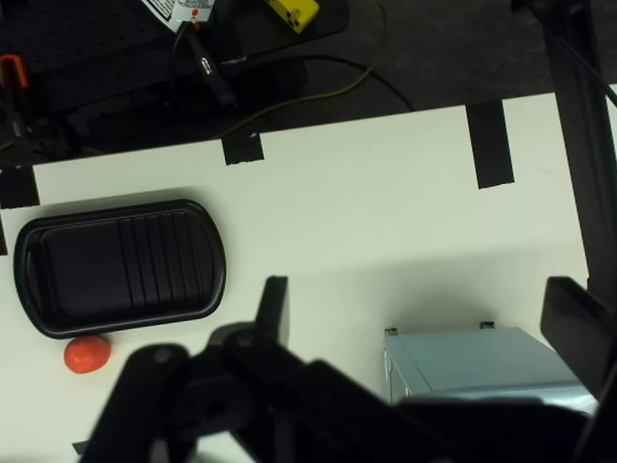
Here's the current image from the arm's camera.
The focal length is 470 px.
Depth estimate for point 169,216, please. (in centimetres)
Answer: Approximately 61.7 cm
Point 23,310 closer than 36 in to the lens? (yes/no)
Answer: Yes
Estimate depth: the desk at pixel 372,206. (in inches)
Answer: Approximately 24.7 in
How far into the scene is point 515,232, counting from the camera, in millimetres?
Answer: Approximately 635 mm
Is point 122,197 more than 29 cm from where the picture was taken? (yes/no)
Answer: Yes
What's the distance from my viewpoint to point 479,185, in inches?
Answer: Approximately 24.7 in
